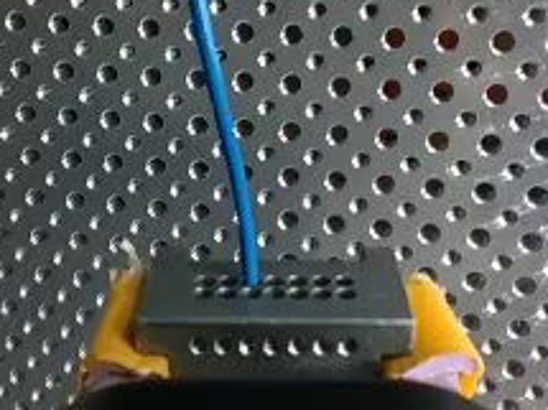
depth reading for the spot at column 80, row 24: 12.6 inches
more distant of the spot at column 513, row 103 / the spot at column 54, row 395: the spot at column 54, row 395
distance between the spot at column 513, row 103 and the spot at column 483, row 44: 1.0 inches
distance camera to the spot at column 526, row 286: 12.8 inches
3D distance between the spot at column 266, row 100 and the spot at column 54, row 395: 7.8 inches
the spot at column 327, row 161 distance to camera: 12.6 inches
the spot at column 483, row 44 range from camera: 11.4 inches
